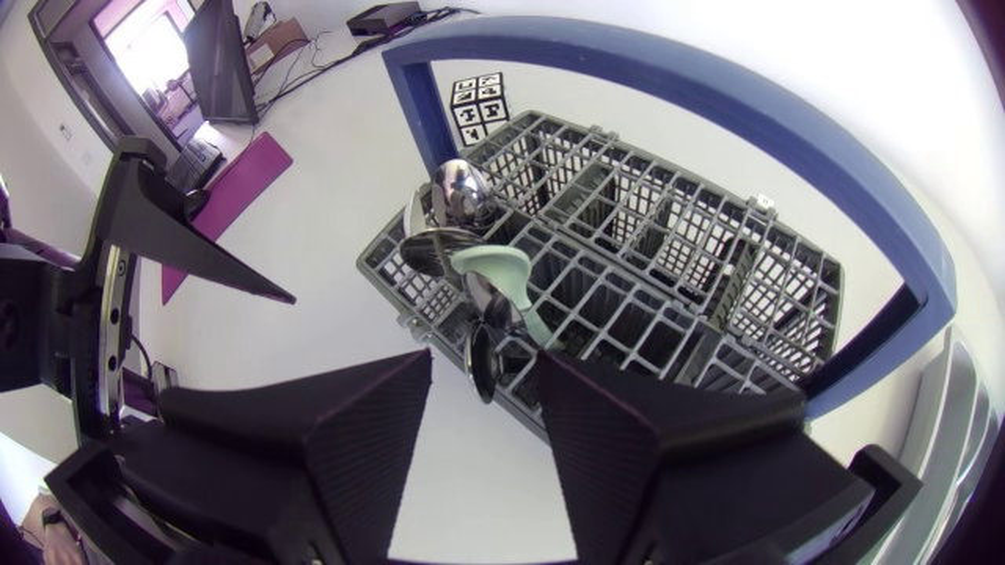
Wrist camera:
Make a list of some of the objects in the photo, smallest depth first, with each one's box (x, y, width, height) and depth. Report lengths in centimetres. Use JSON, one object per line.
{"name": "metal spoon", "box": [432, 159, 64, 73], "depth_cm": 15.9}
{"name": "black and white cube", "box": [451, 72, 59, 74], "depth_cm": 35.4}
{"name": "purple mat", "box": [162, 132, 130, 172], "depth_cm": 54.4}
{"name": "cardboard box", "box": [245, 19, 63, 55], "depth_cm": 146.3}

